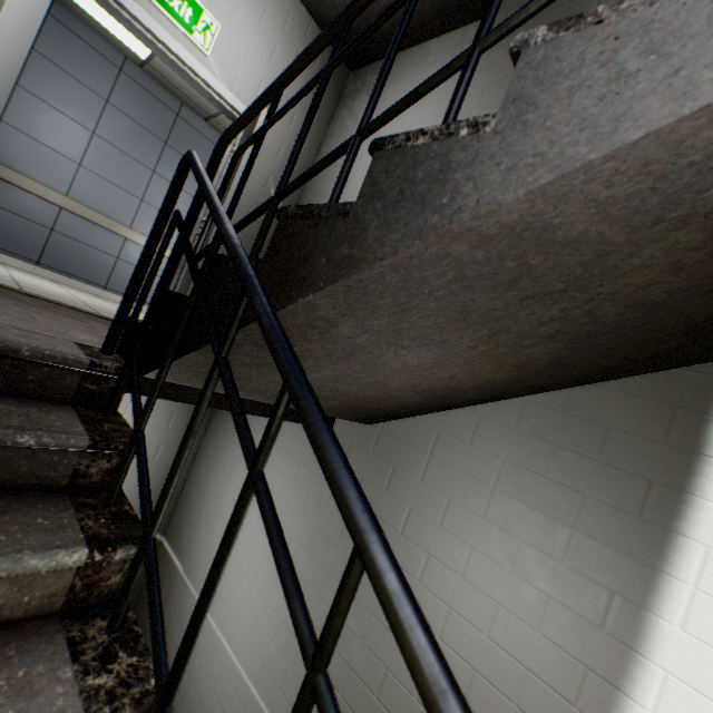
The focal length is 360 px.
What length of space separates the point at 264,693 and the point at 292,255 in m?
2.98

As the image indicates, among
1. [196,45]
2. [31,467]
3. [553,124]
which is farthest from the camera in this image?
[196,45]

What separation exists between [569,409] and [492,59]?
269 cm

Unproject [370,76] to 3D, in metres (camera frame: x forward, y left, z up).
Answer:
(3.65, -0.14, 2.87)

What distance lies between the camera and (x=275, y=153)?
11.5ft

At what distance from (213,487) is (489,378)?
2.89 m

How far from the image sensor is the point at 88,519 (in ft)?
3.30

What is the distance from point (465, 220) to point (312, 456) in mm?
2374

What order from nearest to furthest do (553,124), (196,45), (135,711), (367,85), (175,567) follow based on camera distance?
(553,124) → (135,711) → (196,45) → (175,567) → (367,85)

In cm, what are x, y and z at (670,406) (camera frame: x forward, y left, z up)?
(156, -137, -22)

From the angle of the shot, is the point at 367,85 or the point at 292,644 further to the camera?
the point at 367,85

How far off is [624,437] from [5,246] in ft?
22.1

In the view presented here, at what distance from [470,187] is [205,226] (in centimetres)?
121

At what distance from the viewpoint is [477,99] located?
8.86 feet

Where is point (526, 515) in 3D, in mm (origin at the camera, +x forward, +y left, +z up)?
(1777, -847, -791)

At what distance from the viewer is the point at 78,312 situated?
253 centimetres

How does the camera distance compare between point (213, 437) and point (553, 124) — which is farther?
point (213, 437)

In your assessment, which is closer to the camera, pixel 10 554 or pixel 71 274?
pixel 10 554

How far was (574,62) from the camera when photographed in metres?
0.62

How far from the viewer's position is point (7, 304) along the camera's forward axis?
5.83 feet

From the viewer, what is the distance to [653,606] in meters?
1.43

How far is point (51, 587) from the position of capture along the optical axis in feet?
2.88

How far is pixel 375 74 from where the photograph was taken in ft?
11.8
